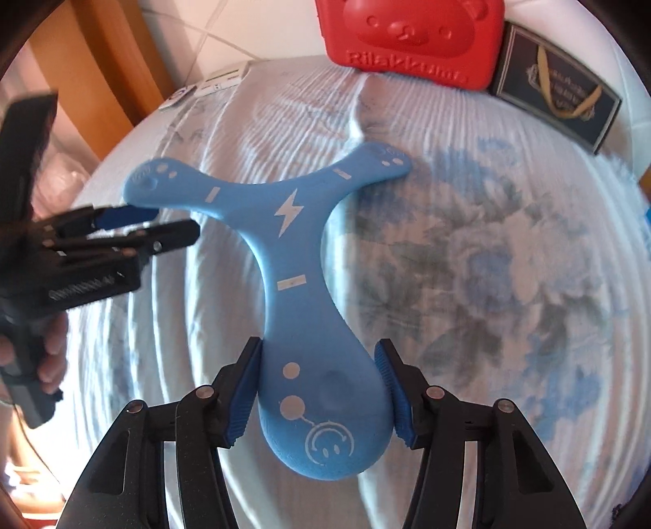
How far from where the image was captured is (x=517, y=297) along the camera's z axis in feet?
0.490

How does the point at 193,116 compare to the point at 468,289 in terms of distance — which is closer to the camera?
the point at 468,289

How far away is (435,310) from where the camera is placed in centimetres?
15.5

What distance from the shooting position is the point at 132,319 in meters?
0.176

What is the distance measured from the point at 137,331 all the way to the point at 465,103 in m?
0.493

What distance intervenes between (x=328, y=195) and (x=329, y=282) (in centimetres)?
5.8

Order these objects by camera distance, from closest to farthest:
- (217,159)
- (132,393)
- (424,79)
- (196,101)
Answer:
1. (132,393)
2. (217,159)
3. (424,79)
4. (196,101)

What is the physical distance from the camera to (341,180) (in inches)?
6.59

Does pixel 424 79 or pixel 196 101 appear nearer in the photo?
pixel 424 79

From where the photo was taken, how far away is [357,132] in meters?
0.235

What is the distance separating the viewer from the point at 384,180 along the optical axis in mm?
204

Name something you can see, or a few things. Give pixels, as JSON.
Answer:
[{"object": "three-armed blue foam boomerang", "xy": [293, 243]}]

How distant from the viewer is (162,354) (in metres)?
0.160

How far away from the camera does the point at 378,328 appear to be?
0.155 meters

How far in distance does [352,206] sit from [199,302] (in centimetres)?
14.0

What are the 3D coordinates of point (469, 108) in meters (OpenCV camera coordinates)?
(0.219, -0.247, 0.257)

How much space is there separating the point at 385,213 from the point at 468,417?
6.26 inches

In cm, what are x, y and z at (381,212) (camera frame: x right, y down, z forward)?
(4.9, -5.2, 19.1)
